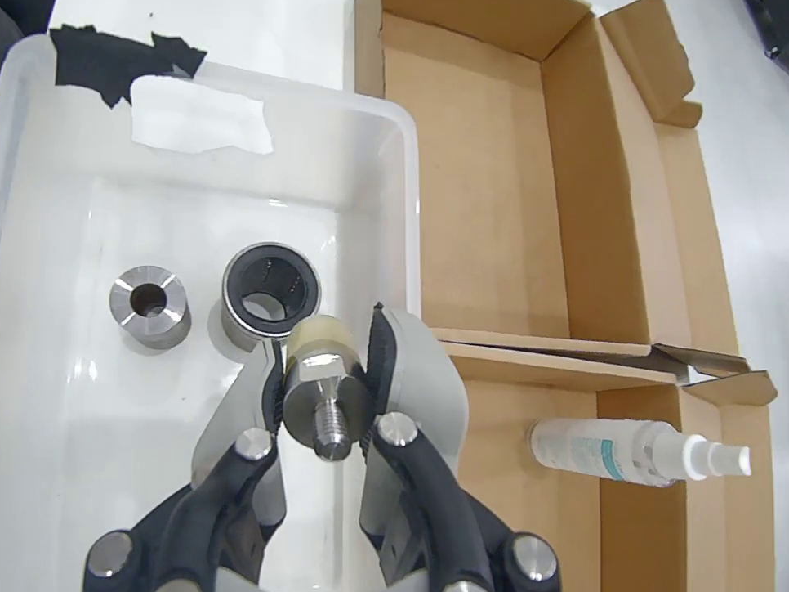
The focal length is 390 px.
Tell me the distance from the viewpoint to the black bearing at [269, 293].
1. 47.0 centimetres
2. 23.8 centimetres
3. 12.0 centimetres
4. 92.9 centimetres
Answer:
2
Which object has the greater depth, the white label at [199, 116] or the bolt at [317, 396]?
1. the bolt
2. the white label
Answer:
2
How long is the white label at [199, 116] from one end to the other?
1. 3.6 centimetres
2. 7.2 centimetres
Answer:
2
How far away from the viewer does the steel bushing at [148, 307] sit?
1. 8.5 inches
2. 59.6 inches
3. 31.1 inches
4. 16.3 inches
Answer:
1
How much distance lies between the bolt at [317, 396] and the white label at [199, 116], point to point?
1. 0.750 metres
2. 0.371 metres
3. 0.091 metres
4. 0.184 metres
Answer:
4
